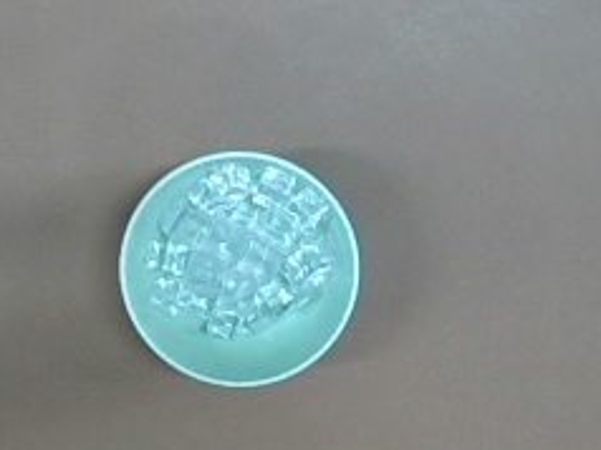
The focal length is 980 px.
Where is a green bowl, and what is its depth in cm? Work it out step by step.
Location: (281, 352)
Edges: (119, 269), (357, 269)
Size in the image = 357 − 119 = 238 px
Real size ≈ 13.4 cm
Distance from the camera = focal length × real size / size in the image = 980 × 13.4 / 238 = 55.2 cm
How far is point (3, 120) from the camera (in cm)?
58.3
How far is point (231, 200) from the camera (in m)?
0.565
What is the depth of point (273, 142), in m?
0.586
